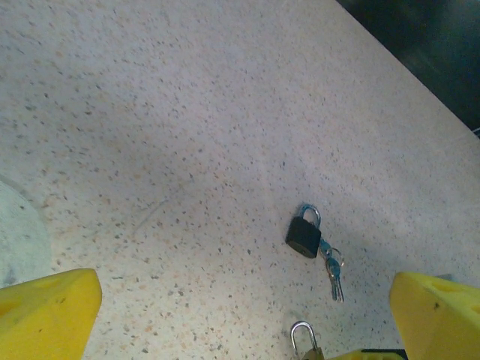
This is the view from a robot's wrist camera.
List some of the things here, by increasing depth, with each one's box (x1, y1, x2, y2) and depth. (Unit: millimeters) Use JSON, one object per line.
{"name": "black padlock", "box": [286, 204, 322, 259], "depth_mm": 270}
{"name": "silver key", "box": [326, 257, 344, 302], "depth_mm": 287}

